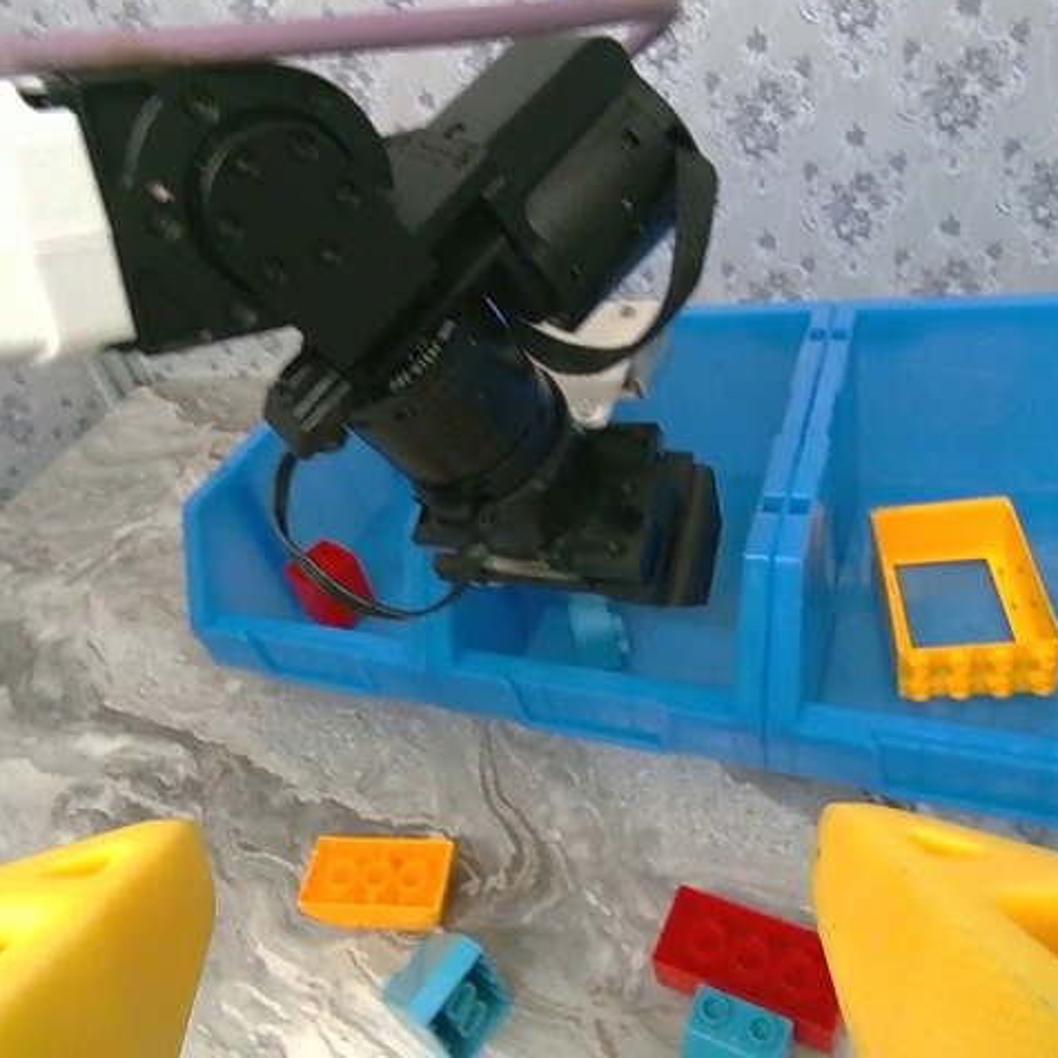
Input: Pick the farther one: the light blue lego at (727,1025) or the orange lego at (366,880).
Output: orange lego
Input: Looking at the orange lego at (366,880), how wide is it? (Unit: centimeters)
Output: 3.6
